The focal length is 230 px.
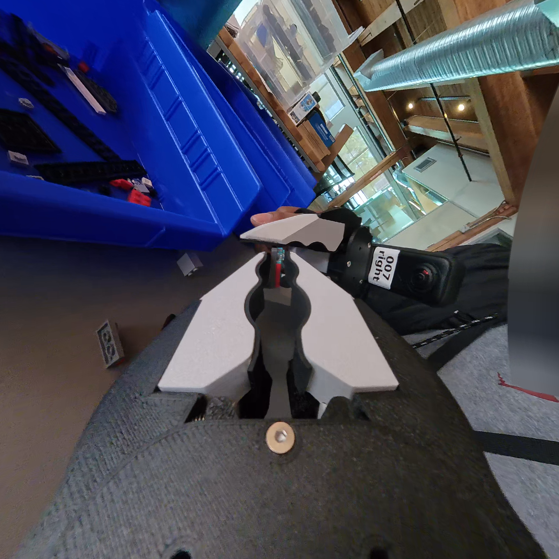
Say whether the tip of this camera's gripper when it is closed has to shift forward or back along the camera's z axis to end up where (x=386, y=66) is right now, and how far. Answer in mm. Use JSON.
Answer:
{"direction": "forward", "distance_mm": 3727}

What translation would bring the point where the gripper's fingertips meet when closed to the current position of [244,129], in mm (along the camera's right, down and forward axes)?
(-41, -161, 125)

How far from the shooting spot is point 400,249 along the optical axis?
223mm

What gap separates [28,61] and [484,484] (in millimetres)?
378

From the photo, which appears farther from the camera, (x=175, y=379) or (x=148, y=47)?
(x=148, y=47)

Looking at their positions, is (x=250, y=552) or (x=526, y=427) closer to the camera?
(x=250, y=552)

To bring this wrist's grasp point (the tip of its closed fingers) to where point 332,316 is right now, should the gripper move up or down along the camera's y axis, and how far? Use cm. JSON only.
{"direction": "down", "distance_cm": 3.0}

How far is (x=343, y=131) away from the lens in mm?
1560

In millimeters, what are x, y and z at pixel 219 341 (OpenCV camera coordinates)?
(-20, 20, 77)

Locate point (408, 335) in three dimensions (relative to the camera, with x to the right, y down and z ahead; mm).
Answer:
(186, 81, 337)

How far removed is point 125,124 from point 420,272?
0.348 metres

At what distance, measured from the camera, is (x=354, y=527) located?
39mm

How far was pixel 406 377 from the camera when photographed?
0.217 ft

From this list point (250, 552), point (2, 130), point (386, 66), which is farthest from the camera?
point (386, 66)

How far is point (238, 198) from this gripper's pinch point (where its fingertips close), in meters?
0.086

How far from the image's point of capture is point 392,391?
63mm

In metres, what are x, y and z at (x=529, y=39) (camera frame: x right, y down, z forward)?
(1.783, -1.717, 1.675)

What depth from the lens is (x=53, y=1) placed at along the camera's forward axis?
228 mm

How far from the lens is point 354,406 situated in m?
0.062

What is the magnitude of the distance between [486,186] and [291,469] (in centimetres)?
567.3

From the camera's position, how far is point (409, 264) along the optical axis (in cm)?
21.2

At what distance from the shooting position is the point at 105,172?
20.0cm

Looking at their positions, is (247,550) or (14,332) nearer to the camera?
(247,550)

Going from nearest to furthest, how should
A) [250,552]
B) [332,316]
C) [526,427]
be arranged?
[250,552]
[332,316]
[526,427]

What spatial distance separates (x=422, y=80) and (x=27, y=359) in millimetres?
4614

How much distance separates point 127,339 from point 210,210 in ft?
0.413

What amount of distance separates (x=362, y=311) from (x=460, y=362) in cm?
26.5
